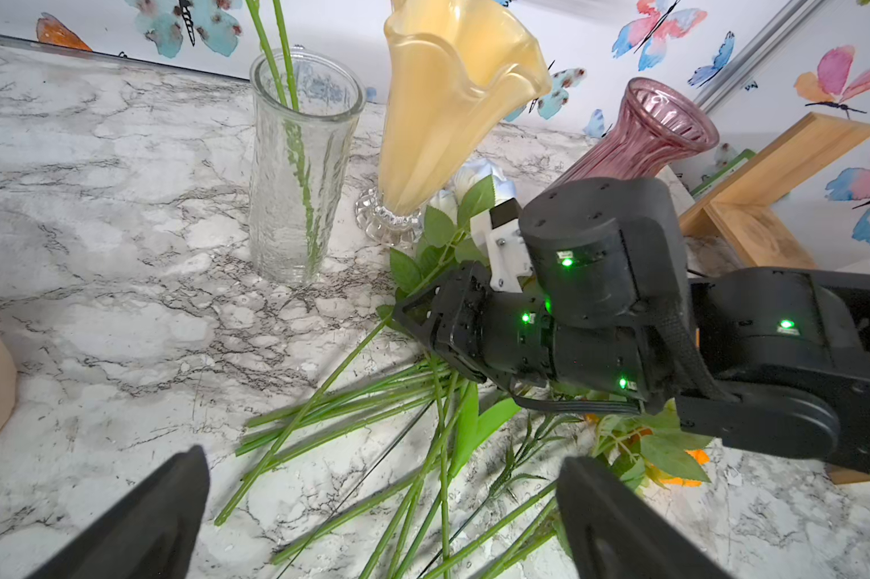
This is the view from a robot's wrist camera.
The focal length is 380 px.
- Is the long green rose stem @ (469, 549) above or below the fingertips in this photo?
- The long green rose stem @ (469, 549) appears below the fingertips in the photo.
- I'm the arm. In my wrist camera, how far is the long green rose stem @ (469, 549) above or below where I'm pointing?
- 23.8 centimeters down in the tool frame.
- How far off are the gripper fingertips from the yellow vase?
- I estimate 35.5 centimeters.
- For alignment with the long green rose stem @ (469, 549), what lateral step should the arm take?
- 6.8 centimeters to the right or so.
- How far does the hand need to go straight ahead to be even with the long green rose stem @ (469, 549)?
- Estimated 10.7 centimeters.
